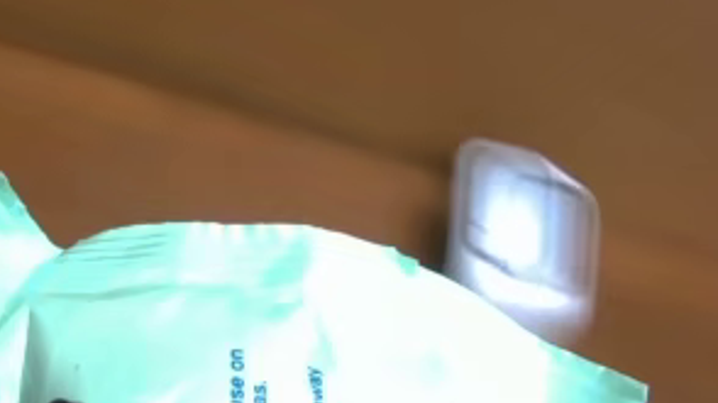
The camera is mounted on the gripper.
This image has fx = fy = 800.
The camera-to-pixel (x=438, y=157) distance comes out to 70.6 cm.
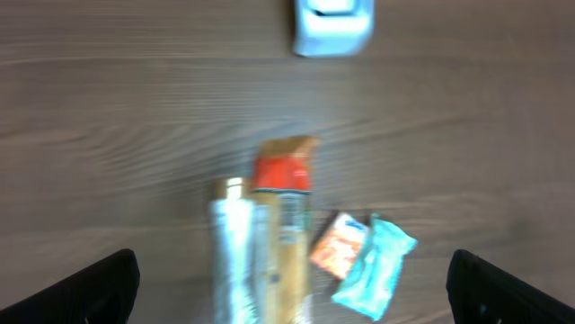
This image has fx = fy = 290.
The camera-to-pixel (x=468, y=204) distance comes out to 44.3 cm.
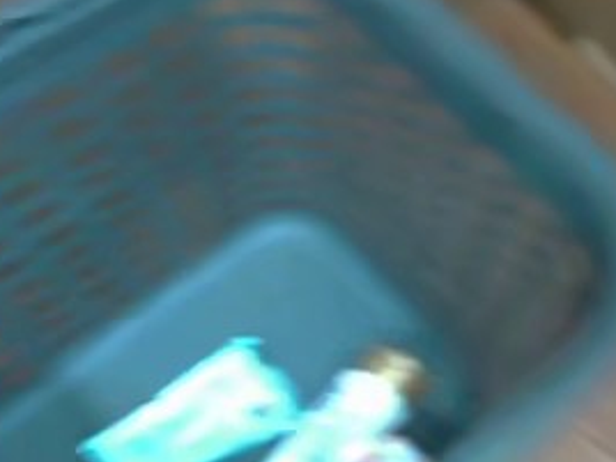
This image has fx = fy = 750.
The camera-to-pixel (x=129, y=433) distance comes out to 51.1 cm.
